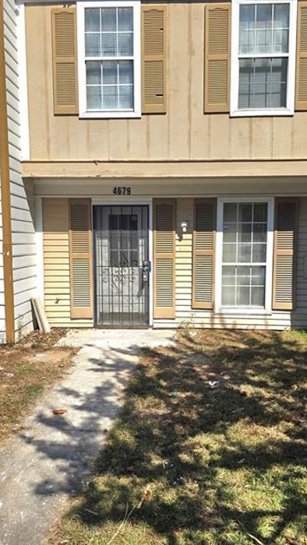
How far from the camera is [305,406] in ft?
12.4

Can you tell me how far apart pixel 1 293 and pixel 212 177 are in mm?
3375

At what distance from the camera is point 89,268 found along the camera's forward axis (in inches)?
263

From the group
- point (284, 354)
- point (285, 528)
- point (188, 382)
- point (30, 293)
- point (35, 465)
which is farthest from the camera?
point (30, 293)

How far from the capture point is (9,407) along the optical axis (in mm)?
3801

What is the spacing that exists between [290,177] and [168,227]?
6.44ft

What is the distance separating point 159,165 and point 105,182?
0.91 meters

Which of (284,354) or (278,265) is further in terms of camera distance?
(278,265)

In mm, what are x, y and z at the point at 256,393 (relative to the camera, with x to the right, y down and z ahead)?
(1024, 1201, 4091)

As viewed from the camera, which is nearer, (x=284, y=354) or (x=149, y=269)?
(x=284, y=354)

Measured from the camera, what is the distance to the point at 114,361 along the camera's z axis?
204 inches

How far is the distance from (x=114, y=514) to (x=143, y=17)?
613 cm

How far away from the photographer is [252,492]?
8.39 ft

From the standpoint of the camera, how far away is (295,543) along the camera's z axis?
2.13 m

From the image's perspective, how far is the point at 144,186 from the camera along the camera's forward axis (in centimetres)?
649

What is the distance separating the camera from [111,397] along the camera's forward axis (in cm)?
410

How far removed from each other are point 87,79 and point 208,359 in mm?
4322

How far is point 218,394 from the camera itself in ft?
13.4

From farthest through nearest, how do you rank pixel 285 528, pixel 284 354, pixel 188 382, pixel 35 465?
pixel 284 354, pixel 188 382, pixel 35 465, pixel 285 528

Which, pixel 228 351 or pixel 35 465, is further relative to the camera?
pixel 228 351

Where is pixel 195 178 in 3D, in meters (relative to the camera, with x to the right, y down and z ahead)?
(0.62, -1.40, 6.20)

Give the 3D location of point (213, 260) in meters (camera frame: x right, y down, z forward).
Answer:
(0.94, -0.19, 6.56)

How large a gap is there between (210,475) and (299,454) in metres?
0.72
